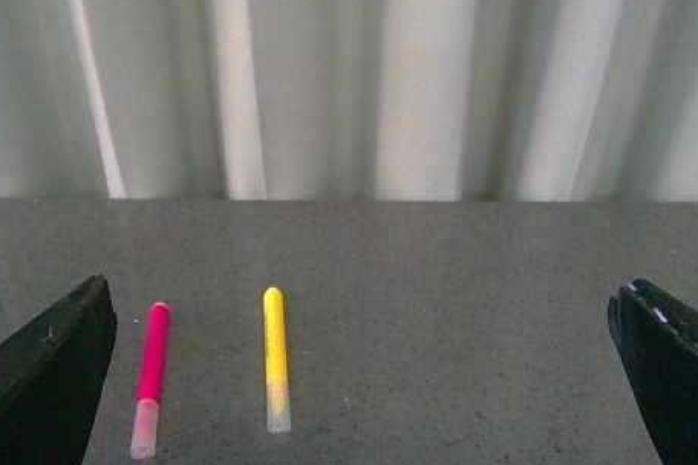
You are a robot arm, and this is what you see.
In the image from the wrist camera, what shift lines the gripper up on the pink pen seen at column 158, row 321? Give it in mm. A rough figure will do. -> left by 124 mm and down by 282 mm
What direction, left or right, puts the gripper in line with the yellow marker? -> left
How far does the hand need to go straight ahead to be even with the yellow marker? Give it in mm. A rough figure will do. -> roughly 223 mm
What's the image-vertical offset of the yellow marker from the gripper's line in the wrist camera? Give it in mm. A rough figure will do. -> down by 280 mm
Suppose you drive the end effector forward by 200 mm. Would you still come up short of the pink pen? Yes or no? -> yes
